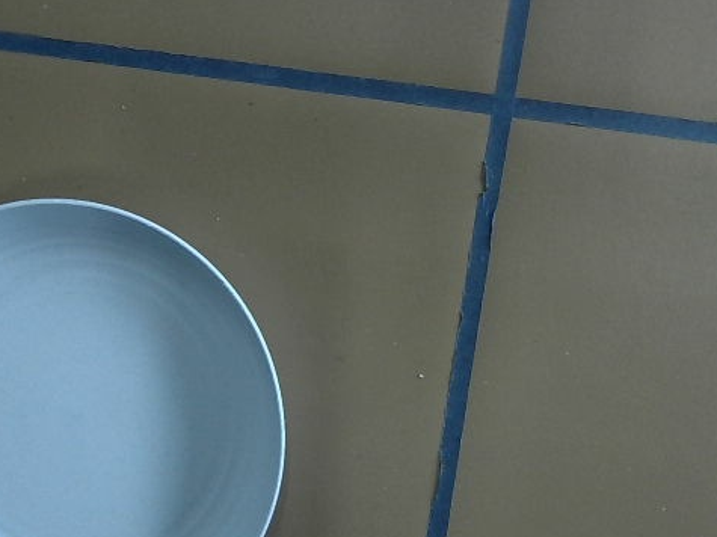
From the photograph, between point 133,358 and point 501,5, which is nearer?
point 501,5

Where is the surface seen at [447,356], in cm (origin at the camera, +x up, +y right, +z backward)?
(-4.6, 4.6, -36.5)

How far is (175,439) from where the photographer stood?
374 mm

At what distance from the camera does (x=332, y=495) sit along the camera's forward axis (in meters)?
0.38

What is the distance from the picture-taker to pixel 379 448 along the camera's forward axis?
372 mm

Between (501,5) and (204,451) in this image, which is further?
(204,451)

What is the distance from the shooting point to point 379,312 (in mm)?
365

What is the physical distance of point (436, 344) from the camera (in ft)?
1.20

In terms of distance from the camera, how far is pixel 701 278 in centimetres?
35.4

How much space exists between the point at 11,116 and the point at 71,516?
0.22m

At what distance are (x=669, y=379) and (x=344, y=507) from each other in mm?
180

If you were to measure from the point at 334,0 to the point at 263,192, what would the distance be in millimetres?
105

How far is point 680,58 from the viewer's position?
34.5 cm

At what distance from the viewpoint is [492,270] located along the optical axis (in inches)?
14.16

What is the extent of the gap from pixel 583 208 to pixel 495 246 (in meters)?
0.05

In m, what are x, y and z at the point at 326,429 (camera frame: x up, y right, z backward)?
(-0.085, -0.017, -0.373)

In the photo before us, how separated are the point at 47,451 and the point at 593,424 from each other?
0.946ft

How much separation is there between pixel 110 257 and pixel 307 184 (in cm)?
10.9

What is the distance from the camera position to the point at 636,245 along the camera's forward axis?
354 millimetres

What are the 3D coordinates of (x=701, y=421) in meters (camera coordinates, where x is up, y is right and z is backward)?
(-0.078, 0.174, -0.360)
